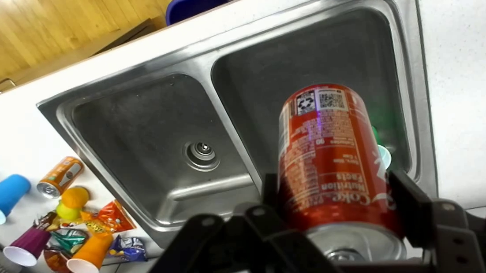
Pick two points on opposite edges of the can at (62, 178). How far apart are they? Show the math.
Real size ≈ 5.6 cm
Edge pixels: (52, 169), (69, 185)
Size in pixels = sqrt((69 - 52)^2 + (185 - 169)^2) = 23 px
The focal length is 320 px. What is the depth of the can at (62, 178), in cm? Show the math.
Depth = focal length * real size / size in pixels = 320 * 5.6 / 23 = 77.9 cm
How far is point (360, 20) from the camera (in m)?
0.617
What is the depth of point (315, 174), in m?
0.142
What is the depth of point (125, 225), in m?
0.971
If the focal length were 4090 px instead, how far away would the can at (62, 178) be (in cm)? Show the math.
Depth = focal length * real size / size in pixels = 4090 * 5.6 / 23 = 995.8 cm
